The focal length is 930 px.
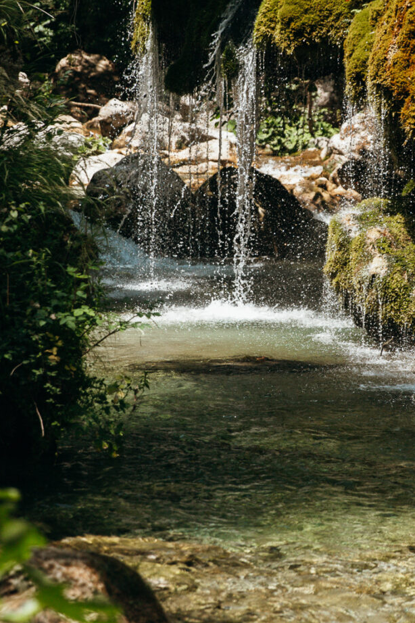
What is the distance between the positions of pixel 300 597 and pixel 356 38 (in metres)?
7.33

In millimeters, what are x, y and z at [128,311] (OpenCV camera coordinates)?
(-1023, -11, 12198)

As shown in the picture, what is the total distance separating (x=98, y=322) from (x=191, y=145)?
16.4m

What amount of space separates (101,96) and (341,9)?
18.8 metres

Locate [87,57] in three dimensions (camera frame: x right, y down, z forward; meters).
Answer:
(-3.65, -7.70, 27.89)

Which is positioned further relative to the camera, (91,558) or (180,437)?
(180,437)

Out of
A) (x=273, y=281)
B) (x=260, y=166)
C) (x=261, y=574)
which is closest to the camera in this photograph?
(x=261, y=574)

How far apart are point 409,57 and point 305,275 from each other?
7.02m

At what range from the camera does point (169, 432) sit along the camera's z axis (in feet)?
22.2

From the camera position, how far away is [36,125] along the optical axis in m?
6.00

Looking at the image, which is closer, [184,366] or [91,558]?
[91,558]

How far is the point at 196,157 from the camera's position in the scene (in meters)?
20.7

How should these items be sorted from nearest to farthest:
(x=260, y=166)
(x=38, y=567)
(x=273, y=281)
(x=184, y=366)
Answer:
(x=38, y=567)
(x=184, y=366)
(x=273, y=281)
(x=260, y=166)

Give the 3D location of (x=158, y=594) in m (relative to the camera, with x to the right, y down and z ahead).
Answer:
(-0.20, 1.19, 4.08)

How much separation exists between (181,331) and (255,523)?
6.36 meters

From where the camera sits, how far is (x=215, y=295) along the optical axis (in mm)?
14352

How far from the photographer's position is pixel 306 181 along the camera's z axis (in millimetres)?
20121

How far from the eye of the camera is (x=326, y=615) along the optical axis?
3877mm

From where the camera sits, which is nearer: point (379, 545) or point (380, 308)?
point (379, 545)

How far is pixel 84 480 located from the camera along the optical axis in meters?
5.60

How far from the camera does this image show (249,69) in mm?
11172

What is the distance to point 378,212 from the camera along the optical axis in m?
11.7

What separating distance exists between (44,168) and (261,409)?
112 inches
